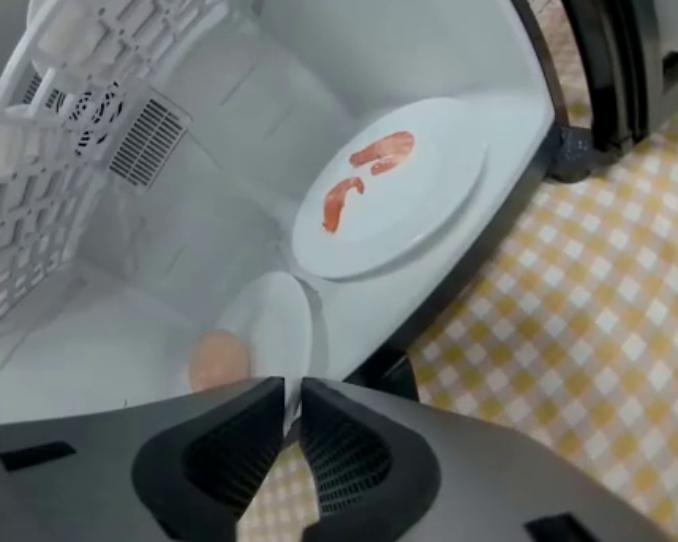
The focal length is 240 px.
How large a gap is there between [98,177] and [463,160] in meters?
0.324

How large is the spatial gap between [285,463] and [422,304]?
7.27 inches

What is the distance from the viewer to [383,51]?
0.452 ft

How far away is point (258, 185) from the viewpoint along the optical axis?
0.805ft

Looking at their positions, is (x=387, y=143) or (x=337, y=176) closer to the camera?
(x=387, y=143)

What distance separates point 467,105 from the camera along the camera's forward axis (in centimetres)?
12.8

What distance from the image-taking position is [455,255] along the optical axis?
0.113 metres

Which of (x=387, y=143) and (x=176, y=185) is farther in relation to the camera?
(x=176, y=185)

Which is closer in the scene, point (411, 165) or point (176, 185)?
point (411, 165)

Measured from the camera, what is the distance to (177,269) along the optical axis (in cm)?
24.5

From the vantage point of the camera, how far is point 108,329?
0.173 metres

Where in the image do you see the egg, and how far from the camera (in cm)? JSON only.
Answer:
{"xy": [215, 361], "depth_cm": 13.5}

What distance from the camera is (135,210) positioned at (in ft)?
0.656

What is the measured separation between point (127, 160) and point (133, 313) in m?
0.177

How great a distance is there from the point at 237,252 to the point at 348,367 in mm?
205

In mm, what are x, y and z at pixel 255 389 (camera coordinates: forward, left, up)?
(88, 33, -49)

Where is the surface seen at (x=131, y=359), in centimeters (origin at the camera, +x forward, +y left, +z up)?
(17.4, 20.0, -9.2)

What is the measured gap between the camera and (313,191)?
0.211 meters
